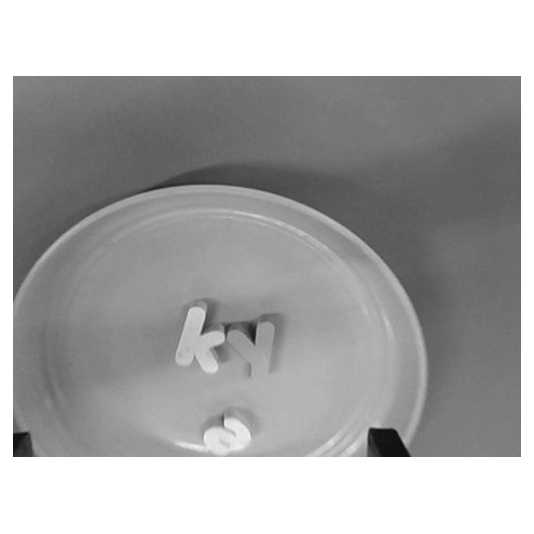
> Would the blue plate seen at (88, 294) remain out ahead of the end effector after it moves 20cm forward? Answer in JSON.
{"value": false}
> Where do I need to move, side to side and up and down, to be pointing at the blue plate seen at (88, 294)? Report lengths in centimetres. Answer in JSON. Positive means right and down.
{"right_cm": -6.1, "down_cm": -2.2}
